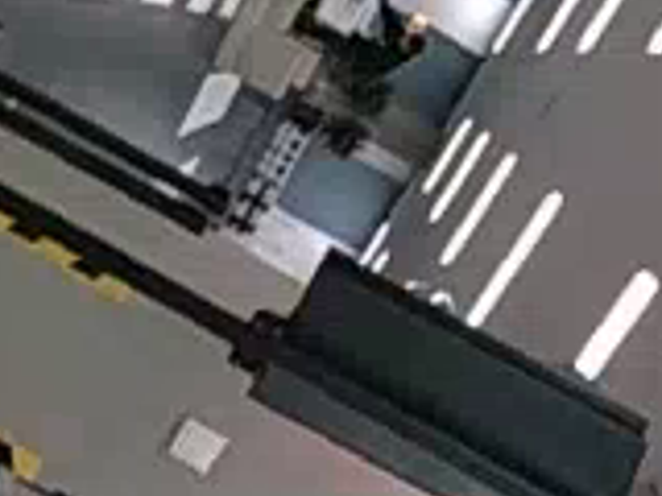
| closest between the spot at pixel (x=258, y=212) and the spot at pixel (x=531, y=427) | The spot at pixel (x=531, y=427) |
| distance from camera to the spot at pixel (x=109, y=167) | 7.6 feet |
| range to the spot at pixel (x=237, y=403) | 7.9 feet |
